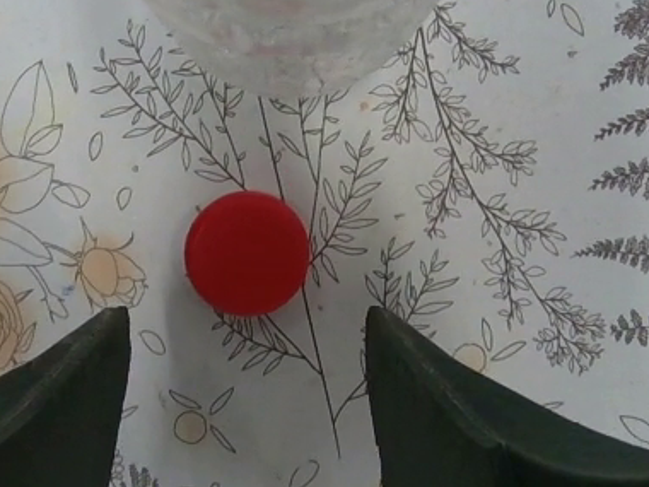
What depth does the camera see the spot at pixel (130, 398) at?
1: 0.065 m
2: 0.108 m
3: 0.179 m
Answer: 3: 0.179 m
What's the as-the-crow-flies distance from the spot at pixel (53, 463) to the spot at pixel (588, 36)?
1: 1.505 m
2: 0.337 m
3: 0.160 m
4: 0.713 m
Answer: 3: 0.160 m
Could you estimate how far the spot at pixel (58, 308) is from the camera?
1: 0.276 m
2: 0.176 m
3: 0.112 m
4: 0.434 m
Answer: 2: 0.176 m
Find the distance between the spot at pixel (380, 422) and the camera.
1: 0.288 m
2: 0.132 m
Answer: 2: 0.132 m
